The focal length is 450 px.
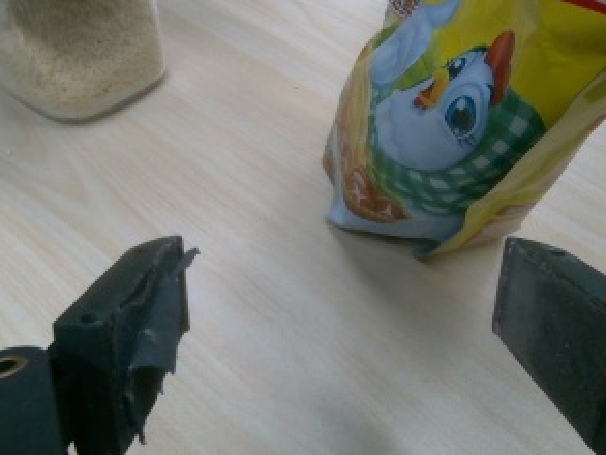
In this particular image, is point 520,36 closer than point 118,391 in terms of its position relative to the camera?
No

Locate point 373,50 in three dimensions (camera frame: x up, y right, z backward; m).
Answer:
(0.060, 0.024, -0.154)

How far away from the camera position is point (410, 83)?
5.00 inches

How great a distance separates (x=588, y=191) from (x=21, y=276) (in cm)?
24.3

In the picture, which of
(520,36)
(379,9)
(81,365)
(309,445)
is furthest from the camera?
(379,9)

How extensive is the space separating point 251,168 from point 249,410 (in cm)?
10.6

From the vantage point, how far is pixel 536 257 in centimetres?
8.8

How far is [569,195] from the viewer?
0.21m

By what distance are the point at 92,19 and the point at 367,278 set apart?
0.16m

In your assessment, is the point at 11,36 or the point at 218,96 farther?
the point at 218,96

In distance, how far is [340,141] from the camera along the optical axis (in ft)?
0.56

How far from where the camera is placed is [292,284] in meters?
0.17

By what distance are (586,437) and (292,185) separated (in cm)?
14.6

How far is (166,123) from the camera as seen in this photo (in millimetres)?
219

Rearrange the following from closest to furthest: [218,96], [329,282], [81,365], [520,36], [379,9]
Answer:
[81,365] < [520,36] < [329,282] < [218,96] < [379,9]

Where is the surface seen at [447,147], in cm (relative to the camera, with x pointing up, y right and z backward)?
(2.0, 3.7, -11.5)

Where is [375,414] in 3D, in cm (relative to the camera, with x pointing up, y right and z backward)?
(-5.9, 2.3, -14.1)

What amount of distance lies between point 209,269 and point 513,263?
0.361 ft

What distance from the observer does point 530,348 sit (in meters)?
0.09

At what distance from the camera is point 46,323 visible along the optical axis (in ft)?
0.50

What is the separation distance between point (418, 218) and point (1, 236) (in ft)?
0.52

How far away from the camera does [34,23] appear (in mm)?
179

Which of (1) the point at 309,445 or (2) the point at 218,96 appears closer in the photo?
(1) the point at 309,445
